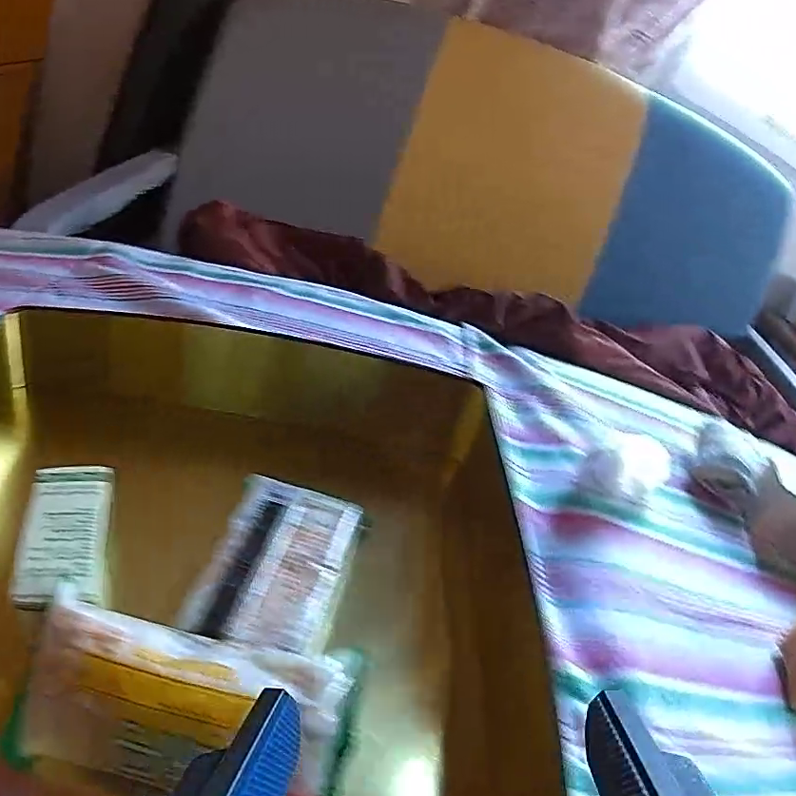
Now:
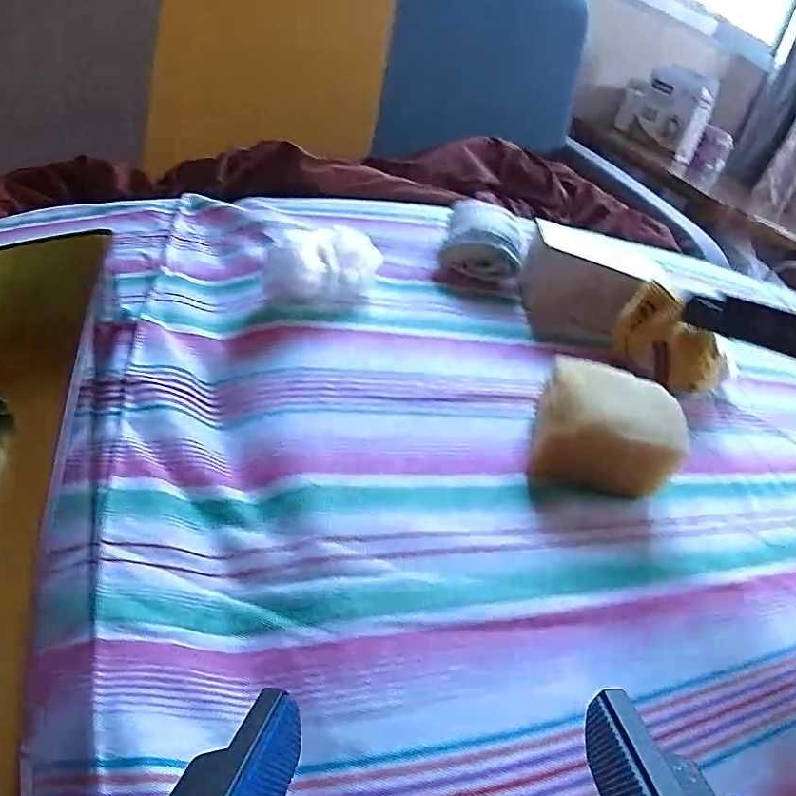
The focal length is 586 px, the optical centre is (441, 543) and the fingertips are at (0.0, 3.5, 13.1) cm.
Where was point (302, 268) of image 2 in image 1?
[621, 472]
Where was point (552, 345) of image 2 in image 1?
[770, 575]
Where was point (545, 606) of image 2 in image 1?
out of view
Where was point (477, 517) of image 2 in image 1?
[740, 728]
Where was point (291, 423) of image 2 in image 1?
[614, 618]
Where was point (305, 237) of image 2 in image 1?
[619, 437]
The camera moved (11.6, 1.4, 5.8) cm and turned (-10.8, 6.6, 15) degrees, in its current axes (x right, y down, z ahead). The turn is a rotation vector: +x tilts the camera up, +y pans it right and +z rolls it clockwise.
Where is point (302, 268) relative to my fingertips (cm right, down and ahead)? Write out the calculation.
In image 1: (621, 472)
Lens distortion: too large to triangulate
Depth ≈ 26.5 cm
Right of the camera ≈ -7.0 cm
Down from the camera ≈ -13.8 cm
Offset = (right, down, depth) - fingertips = (-7.0, -13.8, 26.5) - (0.0, 3.5, 13.1) = (-7.0, -17.3, 13.4) cm
Between the fingers? no
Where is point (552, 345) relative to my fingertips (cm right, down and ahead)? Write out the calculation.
In image 1: (770, 575)
Lens distortion: too large to triangulate
Depth ≈ 33.8 cm
Right of the camera ≈ 6.7 cm
Down from the camera ≈ -12.0 cm
Offset = (right, down, depth) - fingertips = (6.7, -12.0, 33.8) - (0.0, 3.5, 13.1) = (6.7, -15.5, 20.7) cm
Between the fingers? no
